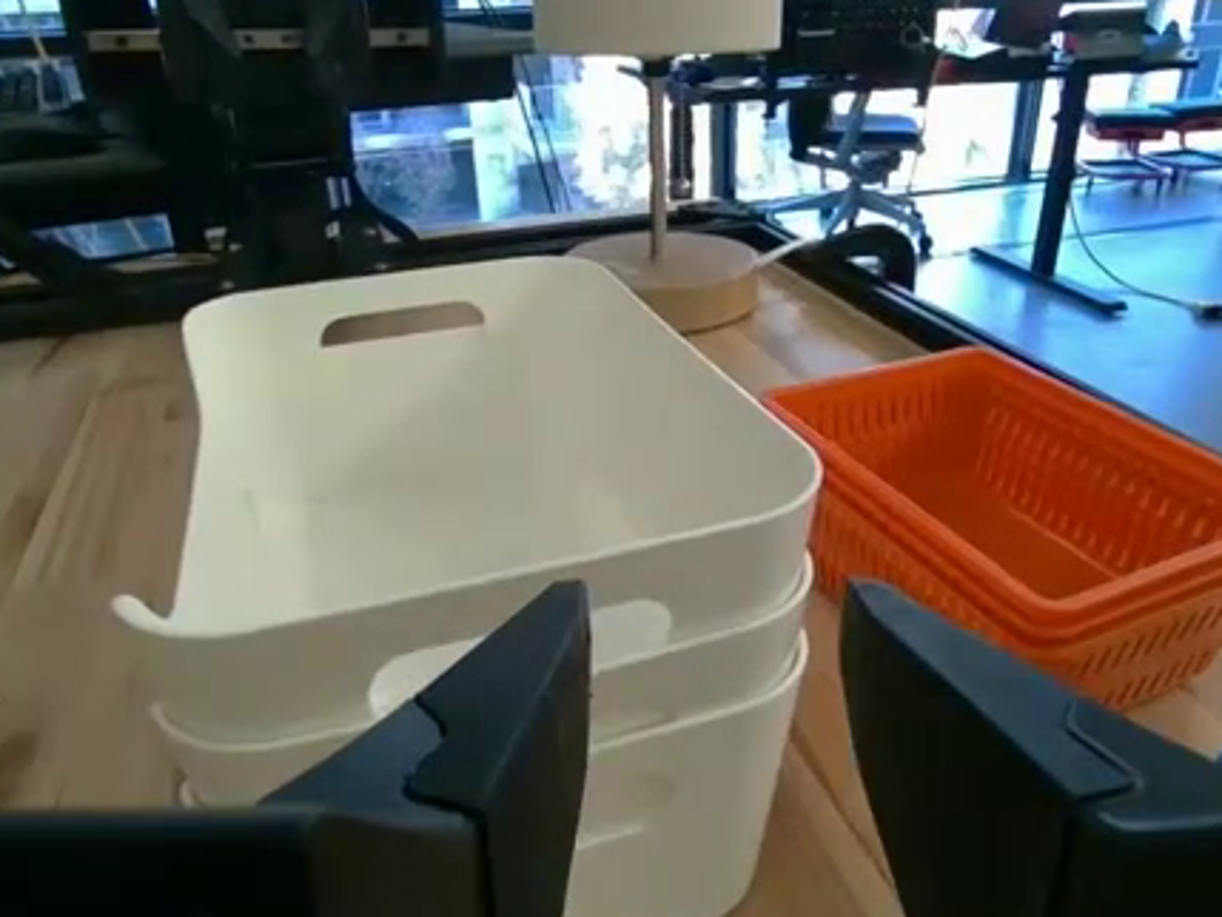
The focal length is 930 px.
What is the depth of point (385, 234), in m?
0.758
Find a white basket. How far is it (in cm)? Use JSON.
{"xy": [485, 442], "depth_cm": 36.4}
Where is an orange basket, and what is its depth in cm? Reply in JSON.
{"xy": [1086, 516], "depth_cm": 35.7}
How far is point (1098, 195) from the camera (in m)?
4.495
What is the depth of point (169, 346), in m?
0.618
